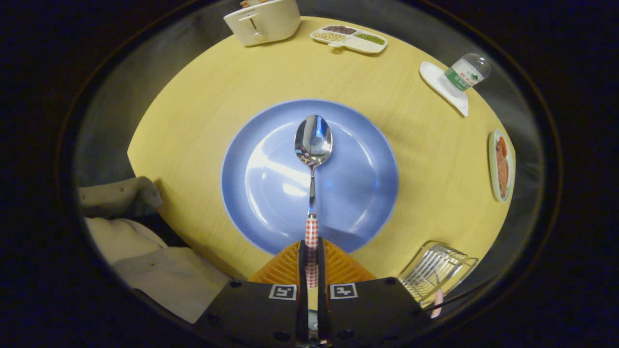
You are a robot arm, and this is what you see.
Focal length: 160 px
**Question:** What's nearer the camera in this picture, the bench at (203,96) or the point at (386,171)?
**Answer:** the point at (386,171)

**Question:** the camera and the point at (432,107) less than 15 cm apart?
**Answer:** nope

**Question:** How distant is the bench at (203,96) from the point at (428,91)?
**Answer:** around 43 cm

